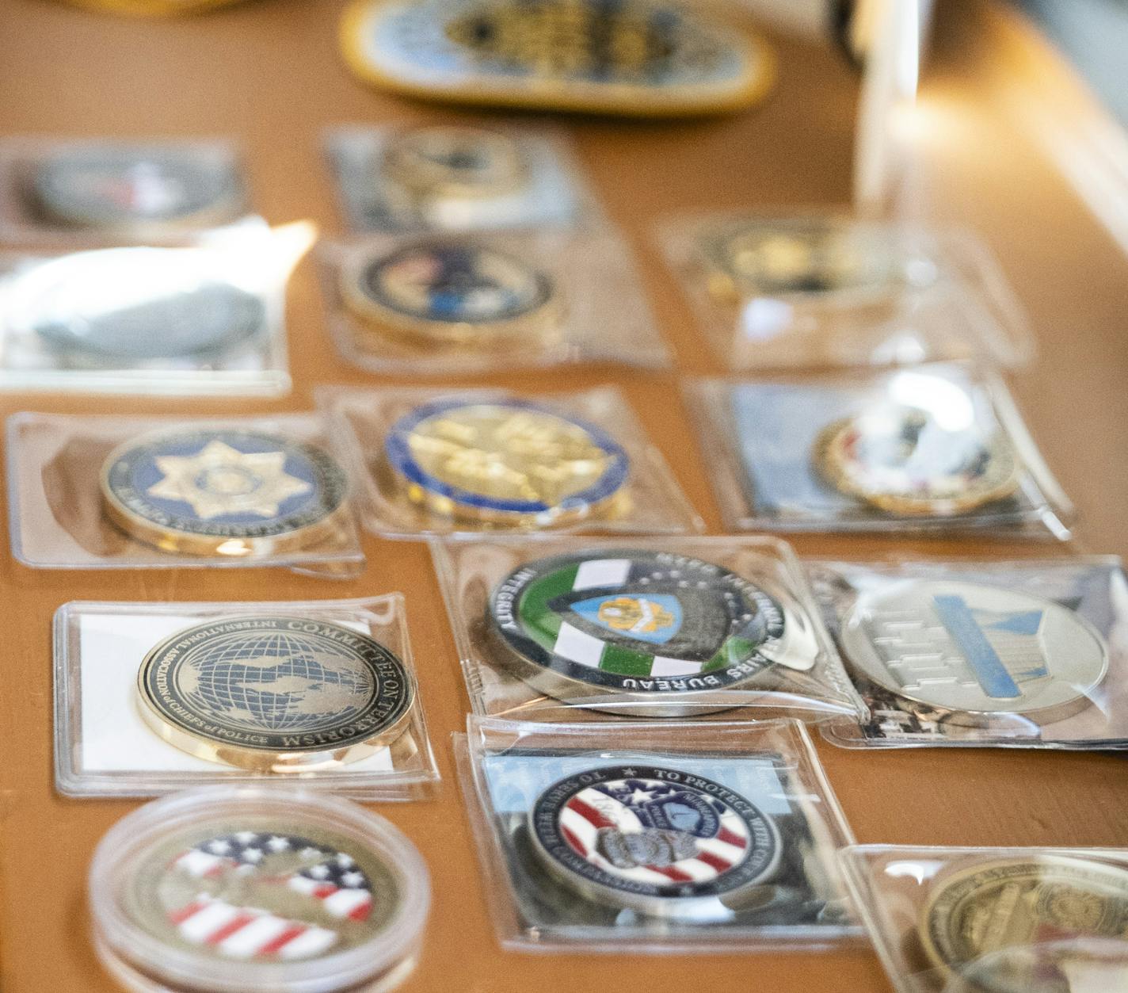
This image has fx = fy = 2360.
3D distance between the challenge coin located at (644, 628) and the silver coin with blue stripe located at (976, 650): 5.4 cm
3D distance between the clear plastic coin sleeve located at (641, 628) and the coin with american flag design located at (263, 894): 8.4 cm
3D distance between the spot at pixel (722, 268) and the black and gold globe coin located at (276, 692): 18.9 cm
3D distance between the gold coin with seven-point star badge located at (223, 491) and the spot at pixel (203, 435): 1.9 cm
3D distance between the spot at pixel (1085, 751) and the spot at pixel (392, 448): 13.2 cm
the gold coin with seven-point star badge located at (223, 491) distance from lens: 39.9 cm
the black and gold globe coin located at (276, 692) camera distance: 35.2 cm
shallower of the spot at pixel (722, 268) and the challenge coin located at (644, 628): The challenge coin located at (644, 628)
